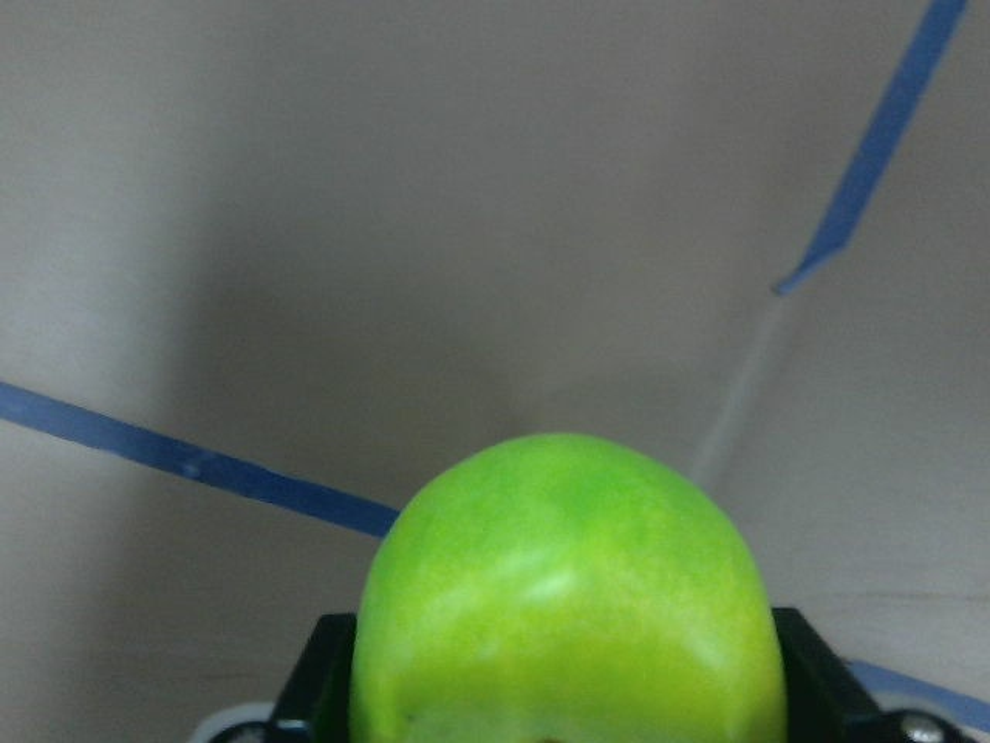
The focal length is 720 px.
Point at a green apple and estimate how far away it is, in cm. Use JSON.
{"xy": [562, 595], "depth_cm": 13.1}
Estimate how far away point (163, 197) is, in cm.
18.3
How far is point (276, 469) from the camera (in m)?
0.200
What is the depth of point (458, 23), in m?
0.178
